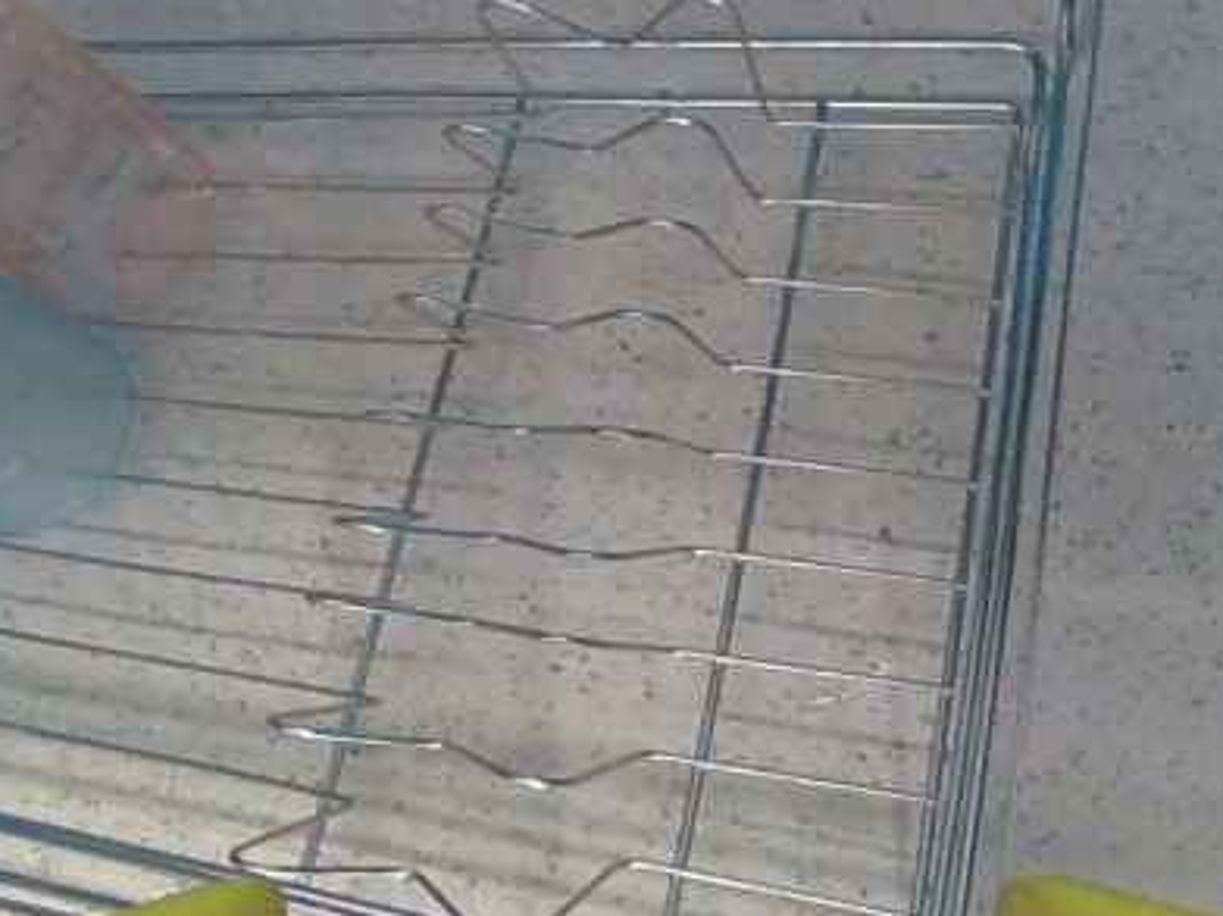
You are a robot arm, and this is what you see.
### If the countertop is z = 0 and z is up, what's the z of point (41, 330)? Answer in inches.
about 2.7 in

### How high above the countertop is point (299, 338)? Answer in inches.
about 0.0 in

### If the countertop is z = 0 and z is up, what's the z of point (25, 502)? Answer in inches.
about 1.6 in

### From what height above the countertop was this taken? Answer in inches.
about 14.3 in

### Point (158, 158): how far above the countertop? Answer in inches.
about 1.7 in

